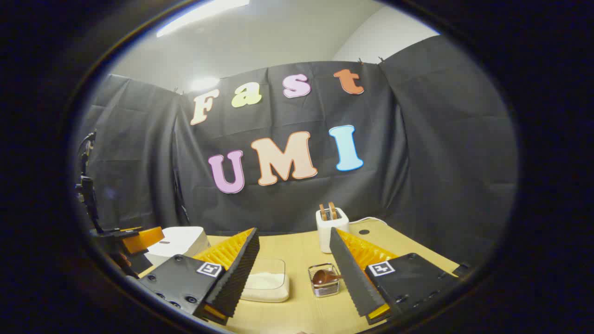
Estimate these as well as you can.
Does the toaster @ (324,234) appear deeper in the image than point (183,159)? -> no
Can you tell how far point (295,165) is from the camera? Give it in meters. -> about 0.871 metres
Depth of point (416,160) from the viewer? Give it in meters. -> about 0.722 metres
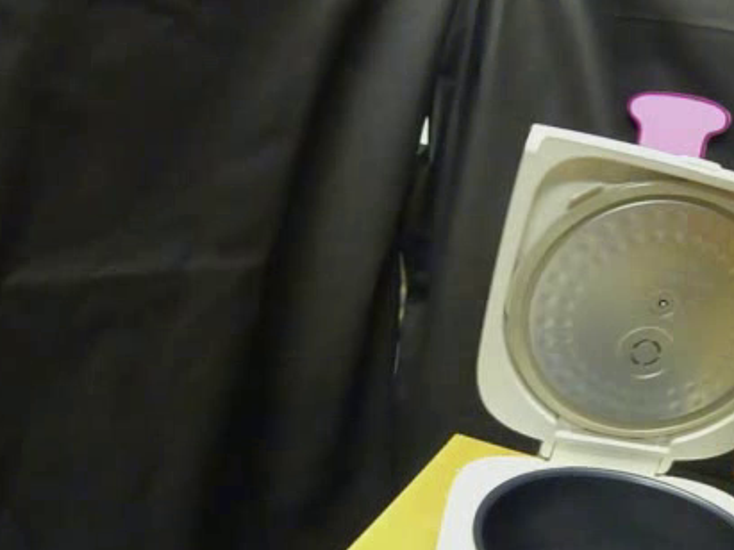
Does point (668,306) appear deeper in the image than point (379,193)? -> no
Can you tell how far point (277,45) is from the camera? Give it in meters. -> about 0.570 metres
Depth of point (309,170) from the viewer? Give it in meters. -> about 0.700 metres
